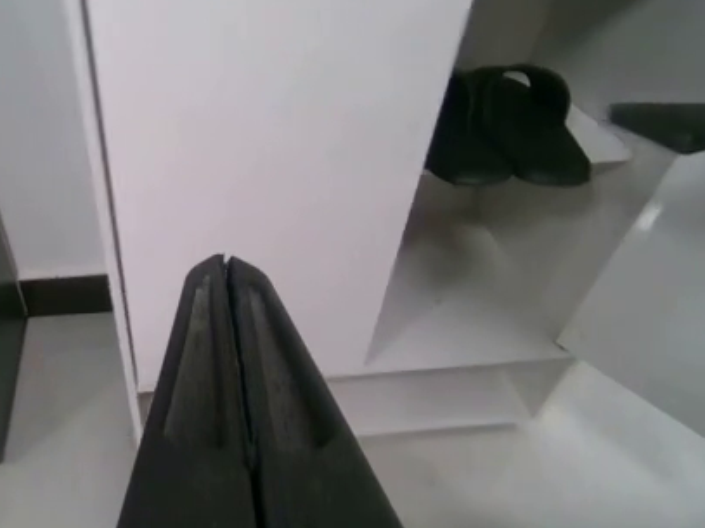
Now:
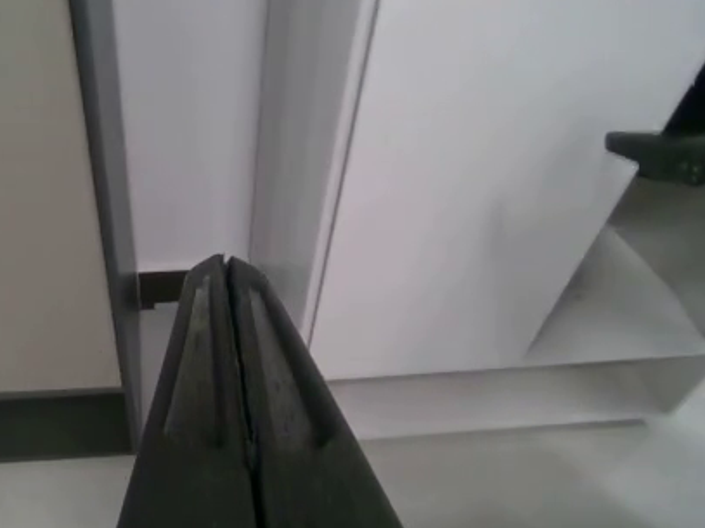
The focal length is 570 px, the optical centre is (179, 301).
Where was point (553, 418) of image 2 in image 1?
[419, 424]
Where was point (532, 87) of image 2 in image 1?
[284, 94]
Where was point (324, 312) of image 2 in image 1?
[135, 321]
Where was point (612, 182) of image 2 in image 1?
[401, 188]
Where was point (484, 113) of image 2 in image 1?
[240, 121]
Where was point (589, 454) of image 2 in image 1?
[455, 461]
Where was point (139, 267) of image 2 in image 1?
[19, 275]
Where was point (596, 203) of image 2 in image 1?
[391, 209]
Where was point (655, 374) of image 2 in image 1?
[524, 378]
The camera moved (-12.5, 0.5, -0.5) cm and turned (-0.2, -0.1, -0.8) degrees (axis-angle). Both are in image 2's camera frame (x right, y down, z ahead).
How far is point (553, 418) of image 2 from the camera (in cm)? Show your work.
Same point in image 1: (419, 424)
Lens distortion: small
Corrected for the turn = (419, 424) rotated by (0.2, 0.1, 0.8) degrees = (418, 425)
Disparity in x = 418 - 553 = -135 px
Pixels from centre = 418 - 179 = 239 px
Depth = (focal length * move right - pixels from centre * move ahead) / disparity = (570 * (-12.5) - 239 * (-0.5)) / (-135) = (-7125 - (-119.5)) / (-135) = -7005.5 / (-135) = 51.9 cm
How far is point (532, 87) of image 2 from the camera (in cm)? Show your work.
Same point in image 1: (284, 94)
Lens distortion: small
Corrected for the turn = (284, 94) rotated by (0.2, 0.1, 0.8) degrees = (288, 93)
Disparity in x = 288 - 532 = -244 px
Pixels from centre = 288 - 179 = 109 px
Depth = (focal length * move right - pixels from centre * move ahead) / disparity = (570 * (-12.5) - 109 * (-0.5)) / (-244) = (-7125 - (-54.5)) / (-244) = -7070.5 / (-244) = 29.0 cm
